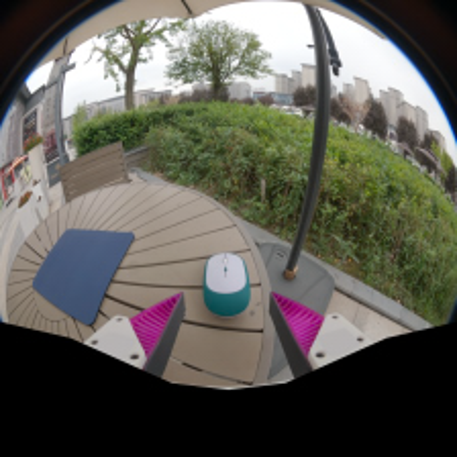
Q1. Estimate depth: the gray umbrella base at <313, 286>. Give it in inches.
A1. about 35.8 in

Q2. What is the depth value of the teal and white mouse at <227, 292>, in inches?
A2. about 7.8 in

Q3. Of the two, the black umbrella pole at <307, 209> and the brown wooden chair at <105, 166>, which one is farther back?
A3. the brown wooden chair

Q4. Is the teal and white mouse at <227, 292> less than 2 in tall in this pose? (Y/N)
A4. Y

